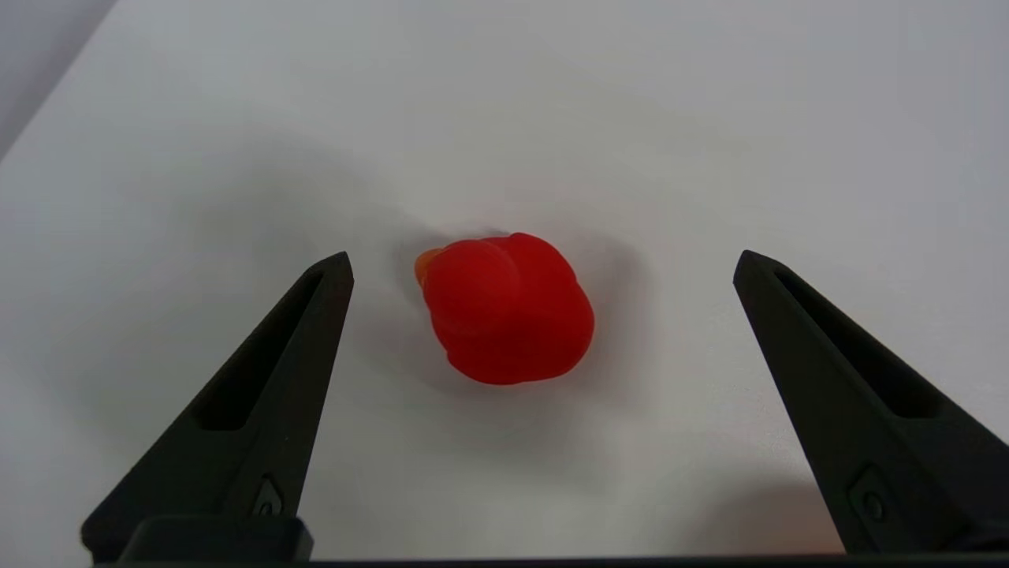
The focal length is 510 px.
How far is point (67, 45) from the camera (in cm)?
20.7
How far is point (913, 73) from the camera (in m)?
0.17
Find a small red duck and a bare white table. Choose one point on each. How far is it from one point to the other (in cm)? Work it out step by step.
Small red duck: pixel (508, 312), depth ≈ 13.7 cm
Bare white table: pixel (709, 118), depth ≈ 17.7 cm
Difference in the image plane ≈ 9.6 cm
Depth difference = 17.7 - 13.7 = 4.0 cm
Straight-line distance = sqrt(difference in the image plane^2 + depth difference^2) = sqrt(9.6^2 + 4.0^2) = 10.4 cm
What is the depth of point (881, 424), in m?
0.07
